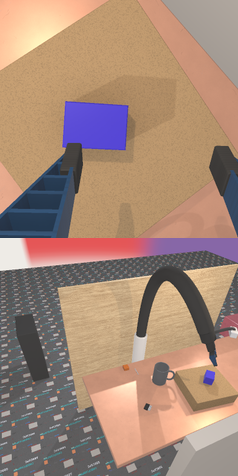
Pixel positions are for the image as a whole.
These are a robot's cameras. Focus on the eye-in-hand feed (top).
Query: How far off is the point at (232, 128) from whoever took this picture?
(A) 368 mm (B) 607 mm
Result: (A) 368 mm
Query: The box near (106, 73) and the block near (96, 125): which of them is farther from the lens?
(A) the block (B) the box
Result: (B) the box
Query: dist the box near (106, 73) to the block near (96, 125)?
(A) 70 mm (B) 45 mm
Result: (A) 70 mm
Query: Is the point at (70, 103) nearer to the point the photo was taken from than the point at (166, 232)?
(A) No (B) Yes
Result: (B) Yes
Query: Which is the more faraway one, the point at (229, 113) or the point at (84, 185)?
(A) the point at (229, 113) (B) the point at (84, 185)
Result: (A) the point at (229, 113)
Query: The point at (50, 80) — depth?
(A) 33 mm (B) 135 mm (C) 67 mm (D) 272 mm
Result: (D) 272 mm
